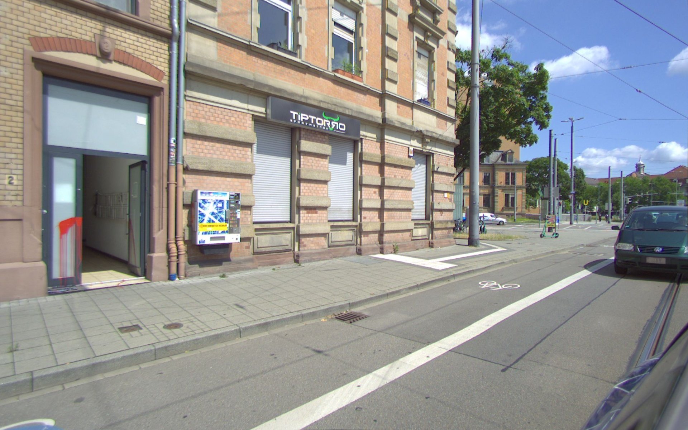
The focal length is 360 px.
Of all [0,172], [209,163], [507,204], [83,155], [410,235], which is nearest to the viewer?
[0,172]

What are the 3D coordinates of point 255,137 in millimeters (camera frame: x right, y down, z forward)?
(-1981, -1672, 8361)

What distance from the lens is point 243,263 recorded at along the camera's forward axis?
7746 mm

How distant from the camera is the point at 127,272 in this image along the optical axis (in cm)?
735

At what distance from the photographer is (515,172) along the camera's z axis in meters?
70.6

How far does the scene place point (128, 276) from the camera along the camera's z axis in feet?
22.7

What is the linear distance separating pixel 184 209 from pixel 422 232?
834cm

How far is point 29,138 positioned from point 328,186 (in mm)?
6363

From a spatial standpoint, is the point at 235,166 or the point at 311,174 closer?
the point at 235,166

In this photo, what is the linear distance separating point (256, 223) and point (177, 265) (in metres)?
2.08

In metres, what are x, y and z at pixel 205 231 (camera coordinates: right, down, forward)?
(-2.60, 0.39, 6.93)

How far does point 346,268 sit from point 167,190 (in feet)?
13.6

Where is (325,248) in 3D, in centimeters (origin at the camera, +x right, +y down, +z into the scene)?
(-37, 98, 952)

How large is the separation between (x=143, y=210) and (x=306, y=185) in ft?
12.3

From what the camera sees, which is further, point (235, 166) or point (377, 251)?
point (377, 251)

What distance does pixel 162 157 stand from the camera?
22.0 feet

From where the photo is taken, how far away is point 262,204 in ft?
27.9

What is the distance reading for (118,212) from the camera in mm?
8727

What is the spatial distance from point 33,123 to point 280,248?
198 inches

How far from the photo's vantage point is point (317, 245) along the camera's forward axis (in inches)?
367

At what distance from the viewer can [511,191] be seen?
70405 millimetres

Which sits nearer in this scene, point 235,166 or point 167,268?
point 167,268

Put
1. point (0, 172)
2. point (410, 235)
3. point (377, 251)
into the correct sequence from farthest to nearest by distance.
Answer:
1. point (410, 235)
2. point (377, 251)
3. point (0, 172)
